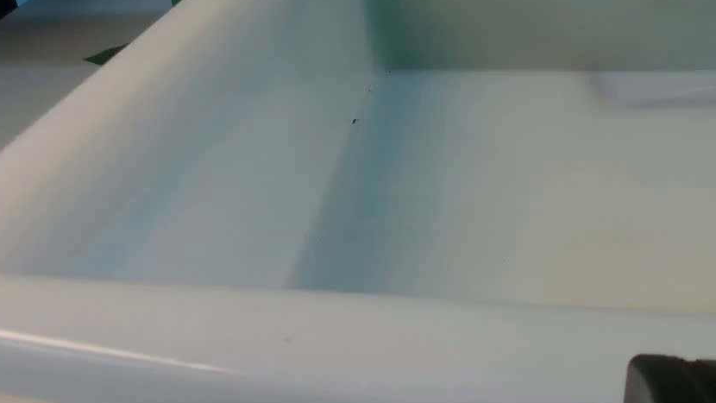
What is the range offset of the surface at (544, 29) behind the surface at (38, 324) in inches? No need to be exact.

16 inches

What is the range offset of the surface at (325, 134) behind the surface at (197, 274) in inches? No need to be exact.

7 inches

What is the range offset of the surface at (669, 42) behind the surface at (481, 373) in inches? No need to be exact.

16 inches

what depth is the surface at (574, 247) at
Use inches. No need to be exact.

16 inches

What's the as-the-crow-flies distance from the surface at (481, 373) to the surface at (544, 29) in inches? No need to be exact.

19 inches

